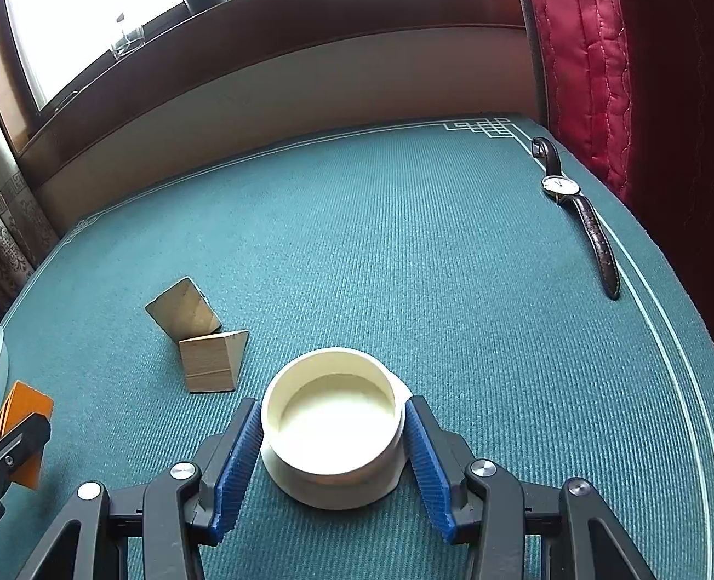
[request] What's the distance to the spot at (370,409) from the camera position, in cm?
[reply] 11.2cm.
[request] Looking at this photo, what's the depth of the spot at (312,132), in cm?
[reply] Depth: 42.7cm.
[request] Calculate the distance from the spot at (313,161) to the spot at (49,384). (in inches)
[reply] It comes to 13.0in.
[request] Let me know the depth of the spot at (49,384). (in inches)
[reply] That's 7.2in.
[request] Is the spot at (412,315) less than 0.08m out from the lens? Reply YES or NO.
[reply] NO
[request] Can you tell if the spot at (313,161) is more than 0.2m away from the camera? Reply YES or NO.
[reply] YES
